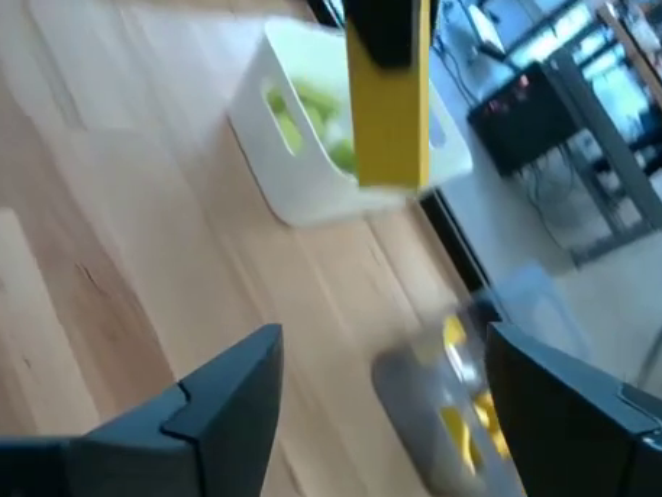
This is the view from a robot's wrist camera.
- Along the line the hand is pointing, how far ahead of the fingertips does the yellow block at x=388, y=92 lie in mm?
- About 64 millimetres
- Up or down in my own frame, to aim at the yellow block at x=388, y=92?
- Up
